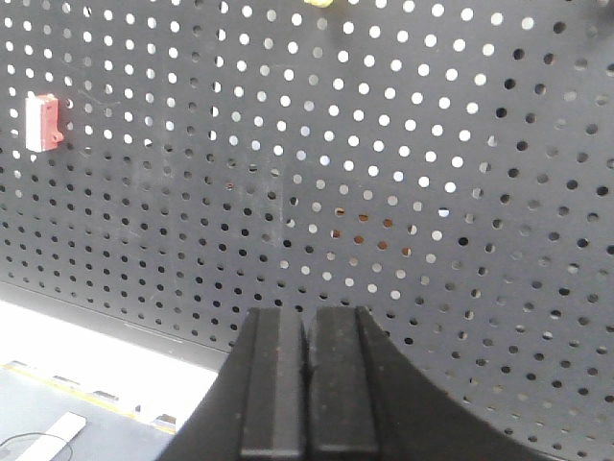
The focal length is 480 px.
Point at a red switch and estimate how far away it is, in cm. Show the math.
Pixel: (41, 123)
Edges: (44, 94), (44, 151)
Size in pixels = 151 − 94 = 57 px
True size ≈ 4.0 cm
Distance = focal length × true size / size in pixels = 480 × 4.0 / 57 = 33.7 cm
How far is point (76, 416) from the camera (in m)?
1.354
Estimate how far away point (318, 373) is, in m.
0.084
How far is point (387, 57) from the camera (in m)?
0.283
